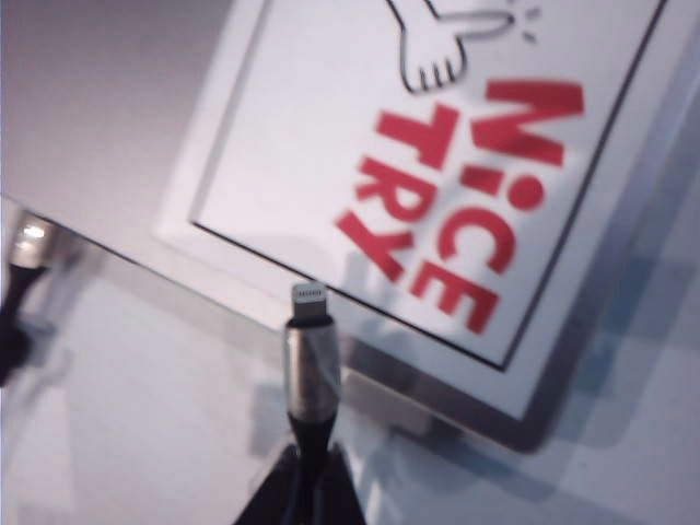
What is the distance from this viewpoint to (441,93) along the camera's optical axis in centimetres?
9.9

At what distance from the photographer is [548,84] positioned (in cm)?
9.3

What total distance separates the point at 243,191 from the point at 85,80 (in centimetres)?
5.5

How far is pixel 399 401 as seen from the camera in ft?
0.393

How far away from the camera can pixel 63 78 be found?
0.423 feet

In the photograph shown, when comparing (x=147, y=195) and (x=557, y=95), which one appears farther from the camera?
(x=147, y=195)

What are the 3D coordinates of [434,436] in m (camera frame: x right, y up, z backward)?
(0.018, -0.041, -0.117)

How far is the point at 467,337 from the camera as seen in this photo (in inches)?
3.79

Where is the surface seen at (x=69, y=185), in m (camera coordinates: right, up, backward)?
(-0.074, 0.020, -0.127)

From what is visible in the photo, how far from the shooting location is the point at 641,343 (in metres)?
0.104

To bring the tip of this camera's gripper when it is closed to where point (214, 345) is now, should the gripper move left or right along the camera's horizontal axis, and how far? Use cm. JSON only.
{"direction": "left", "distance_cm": 3.0}

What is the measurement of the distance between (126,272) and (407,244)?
91 millimetres

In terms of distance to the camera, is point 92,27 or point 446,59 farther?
point 92,27

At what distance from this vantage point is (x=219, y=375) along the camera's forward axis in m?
0.135

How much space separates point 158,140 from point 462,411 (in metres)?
0.092

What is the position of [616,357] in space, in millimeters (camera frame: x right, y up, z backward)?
(54, -20, -105)

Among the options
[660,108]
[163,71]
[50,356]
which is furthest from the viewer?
[50,356]

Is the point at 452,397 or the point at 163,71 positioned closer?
the point at 452,397

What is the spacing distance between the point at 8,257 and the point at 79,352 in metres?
0.034

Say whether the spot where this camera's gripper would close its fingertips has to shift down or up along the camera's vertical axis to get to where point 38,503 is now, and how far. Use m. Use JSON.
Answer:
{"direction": "down", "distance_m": 0.036}

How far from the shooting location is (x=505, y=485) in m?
0.111

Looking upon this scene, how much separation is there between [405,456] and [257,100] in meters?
0.090

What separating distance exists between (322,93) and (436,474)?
3.54 inches

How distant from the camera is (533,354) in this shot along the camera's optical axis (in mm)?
93

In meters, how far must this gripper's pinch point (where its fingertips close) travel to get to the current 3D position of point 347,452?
0.029

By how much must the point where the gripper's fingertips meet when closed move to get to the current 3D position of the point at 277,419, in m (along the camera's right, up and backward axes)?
(-0.012, -0.002, -0.034)

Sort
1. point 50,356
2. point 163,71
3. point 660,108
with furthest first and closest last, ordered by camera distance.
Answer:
point 50,356 → point 163,71 → point 660,108
